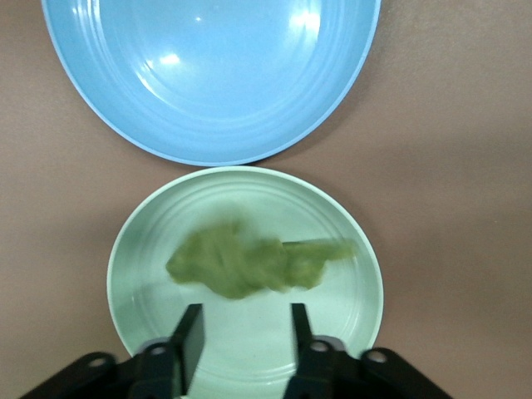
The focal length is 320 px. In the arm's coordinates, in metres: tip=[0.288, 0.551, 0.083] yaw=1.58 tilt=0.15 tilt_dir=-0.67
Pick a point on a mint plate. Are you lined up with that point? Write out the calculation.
Mint plate: at (349, 307)
Where the gripper would land: (260, 263)
Gap right in the picture: about 0.064 m
Gap up in the picture: about -0.034 m
Picture right, in the arm's axes = (cos(yaw), sin(yaw)) = (cos(1.58), sin(1.58)) = (-0.009, 1.000)
Picture up, in the arm's axes = (-sin(yaw), cos(yaw)) = (-1.000, -0.009)
Move = gap right * picture right + gap up * picture up = 0.064 * (-0.009, 1.000) + (-0.034) * (-1.000, -0.009) = (0.033, 0.064) m
Target = tip + move = (0.288, 0.551) + (0.033, 0.064) = (0.321, 0.615) m
Distance to move = sqrt(0.033^2 + 0.064^2) = 0.072 m
Lined up (within 0.02 m)? 0.072 >= 0.02, so no
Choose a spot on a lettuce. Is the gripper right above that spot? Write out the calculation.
Lettuce: at (249, 263)
Where the gripper would land: (260, 263)
Gap right in the picture: about -0.008 m
Gap up in the picture: about 0.000 m
Picture right, in the arm's axes = (cos(yaw), sin(yaw)) = (cos(1.58), sin(1.58)) = (-0.009, 1.000)
Picture up, in the arm's axes = (-sin(yaw), cos(yaw)) = (-1.000, -0.009)
Move = gap right * picture right + gap up * picture up = -0.008 * (-0.009, 1.000) + 0.000 * (-1.000, -0.009) = (0.000, -0.008) m
Target = tip + move = (0.288, 0.551) + (0.000, -0.008) = (0.288, 0.543) m
Distance to move = sqrt(0.000^2 + (-0.008)^2) = 0.008 m
Lined up (within 0.02 m)? 0.008 < 0.02, so yes
